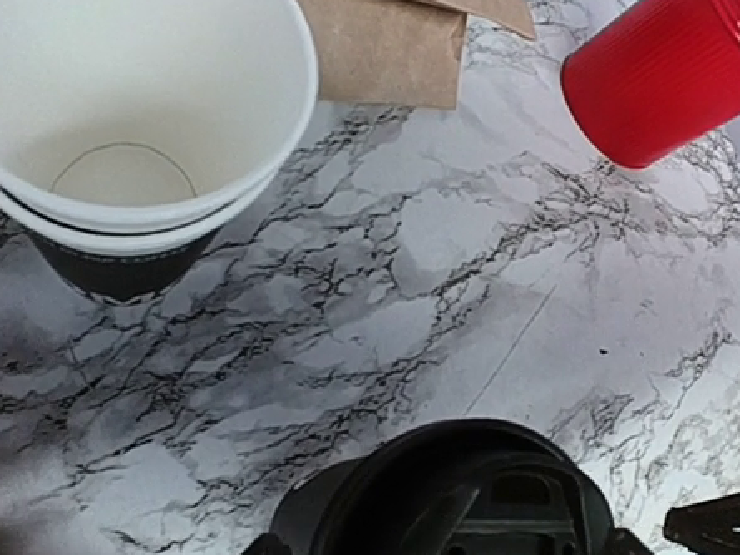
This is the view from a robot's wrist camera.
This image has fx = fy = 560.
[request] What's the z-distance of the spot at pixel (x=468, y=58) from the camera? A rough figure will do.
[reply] Approximately 34 centimetres
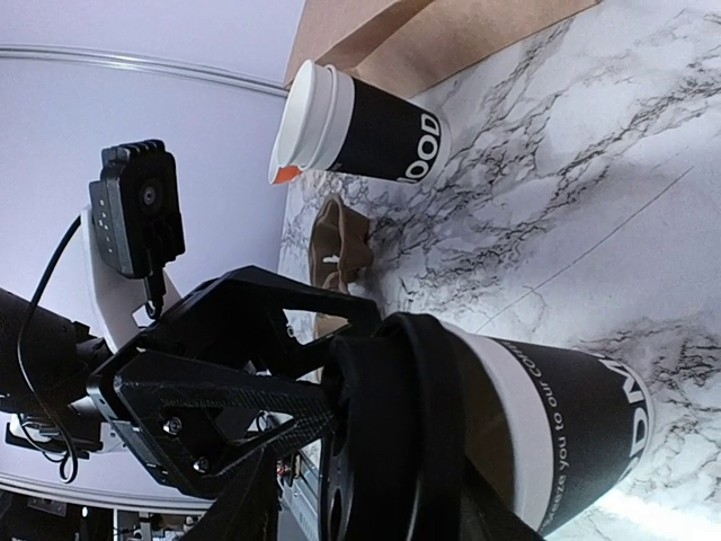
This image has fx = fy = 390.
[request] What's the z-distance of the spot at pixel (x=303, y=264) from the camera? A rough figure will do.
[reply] Approximately 65 centimetres
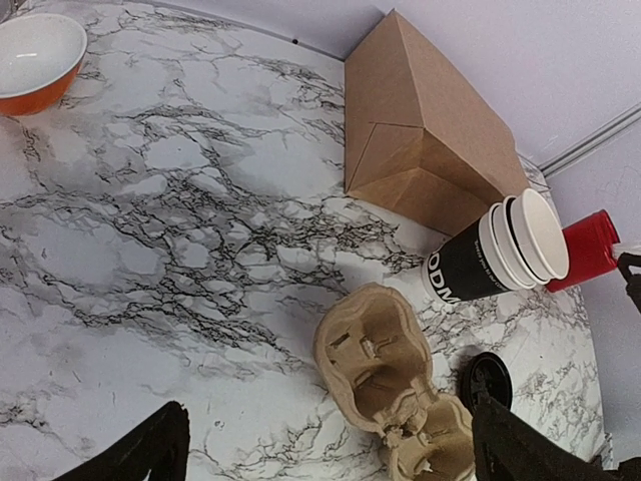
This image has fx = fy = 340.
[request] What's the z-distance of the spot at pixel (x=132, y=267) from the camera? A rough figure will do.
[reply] Approximately 22 centimetres
